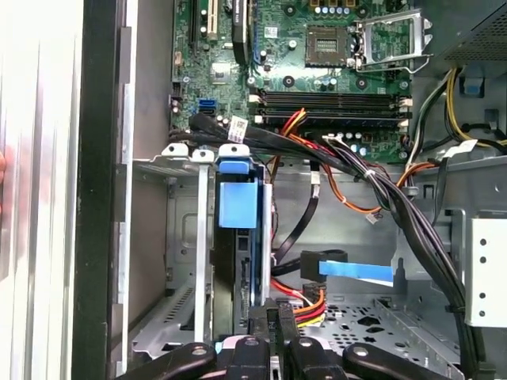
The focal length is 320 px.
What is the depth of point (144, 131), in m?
0.249
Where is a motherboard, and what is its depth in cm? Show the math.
Position in the image: (257, 61)
Edges: (173, 81), (409, 81)
Apparent size = 409 - 173 = 236 px
True size ≈ 24.4 cm
Depth = focal length · true size / apparent size = 320 · 24.4 / 236 = 33.1 cm
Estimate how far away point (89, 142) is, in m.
0.165
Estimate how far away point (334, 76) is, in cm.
32.2
